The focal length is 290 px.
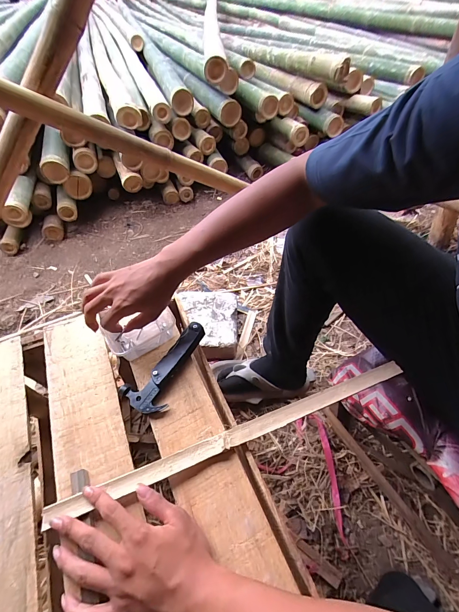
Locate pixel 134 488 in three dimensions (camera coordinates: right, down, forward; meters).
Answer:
(-0.113, 0.218, 0.344)

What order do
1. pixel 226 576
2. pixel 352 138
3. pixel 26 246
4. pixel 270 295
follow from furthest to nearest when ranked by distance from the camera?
pixel 26 246
pixel 270 295
pixel 352 138
pixel 226 576

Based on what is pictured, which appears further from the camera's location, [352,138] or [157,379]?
[157,379]

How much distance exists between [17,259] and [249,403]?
107.8 cm

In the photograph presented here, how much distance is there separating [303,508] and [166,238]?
3.436 ft

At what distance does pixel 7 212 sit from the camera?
3.207ft

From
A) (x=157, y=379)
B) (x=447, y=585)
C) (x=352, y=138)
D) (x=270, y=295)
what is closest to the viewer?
(x=352, y=138)

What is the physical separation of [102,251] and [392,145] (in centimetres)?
115.3

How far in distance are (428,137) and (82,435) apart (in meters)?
0.509

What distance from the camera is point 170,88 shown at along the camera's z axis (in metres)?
1.202

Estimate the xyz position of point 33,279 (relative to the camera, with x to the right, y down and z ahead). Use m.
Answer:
(-0.739, -0.098, 1.086)

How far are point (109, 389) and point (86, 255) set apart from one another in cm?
90.9

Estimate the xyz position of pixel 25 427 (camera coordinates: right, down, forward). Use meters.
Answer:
(-0.280, 0.167, 0.396)

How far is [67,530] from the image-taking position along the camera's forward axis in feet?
1.024

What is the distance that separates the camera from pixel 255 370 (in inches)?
28.84

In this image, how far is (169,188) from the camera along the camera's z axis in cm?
132.3

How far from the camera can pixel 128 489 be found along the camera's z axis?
344 mm

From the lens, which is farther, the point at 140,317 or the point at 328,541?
the point at 328,541

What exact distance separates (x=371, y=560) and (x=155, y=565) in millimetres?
511

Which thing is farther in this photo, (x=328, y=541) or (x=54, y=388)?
(x=328, y=541)

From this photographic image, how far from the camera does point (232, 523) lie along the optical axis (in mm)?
336

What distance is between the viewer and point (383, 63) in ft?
5.145

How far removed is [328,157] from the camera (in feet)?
1.109
